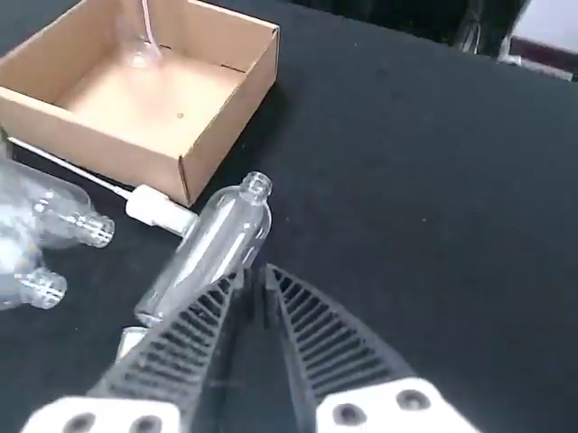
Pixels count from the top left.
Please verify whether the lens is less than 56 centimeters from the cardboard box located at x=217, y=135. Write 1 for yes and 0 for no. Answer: 1
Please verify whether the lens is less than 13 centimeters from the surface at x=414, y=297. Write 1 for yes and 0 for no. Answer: 0
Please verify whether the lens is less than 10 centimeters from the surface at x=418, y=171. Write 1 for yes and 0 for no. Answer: 0
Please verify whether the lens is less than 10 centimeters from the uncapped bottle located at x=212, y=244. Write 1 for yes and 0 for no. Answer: 0
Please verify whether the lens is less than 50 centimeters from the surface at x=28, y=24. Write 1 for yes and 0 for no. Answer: 1
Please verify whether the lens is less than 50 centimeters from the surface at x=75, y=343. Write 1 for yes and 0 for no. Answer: 1
